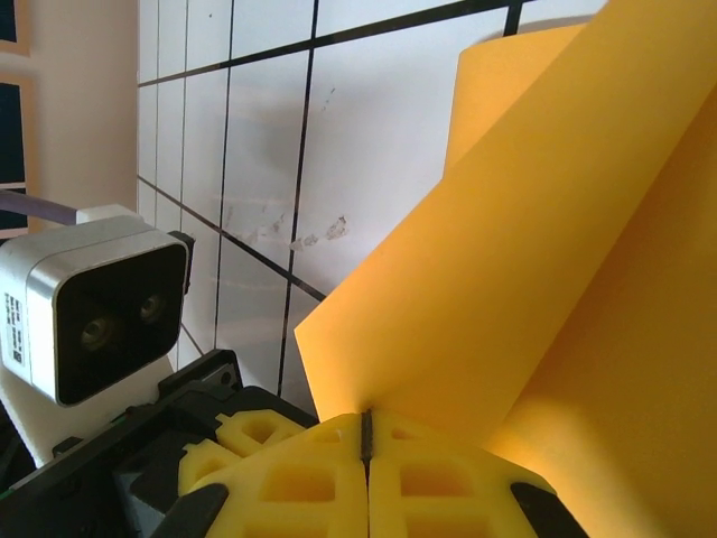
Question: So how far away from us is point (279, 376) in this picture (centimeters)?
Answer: That's 22.1 centimeters.

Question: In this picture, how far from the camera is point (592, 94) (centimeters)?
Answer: Approximately 7.2 centimeters.

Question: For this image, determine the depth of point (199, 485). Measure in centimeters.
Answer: Roughly 6.3 centimeters.

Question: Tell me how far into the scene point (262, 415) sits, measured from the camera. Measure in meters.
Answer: Close to 0.148 meters.

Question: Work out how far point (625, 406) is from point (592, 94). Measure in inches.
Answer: 2.4 inches or so.

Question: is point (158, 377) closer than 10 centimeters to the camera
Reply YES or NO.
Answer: NO

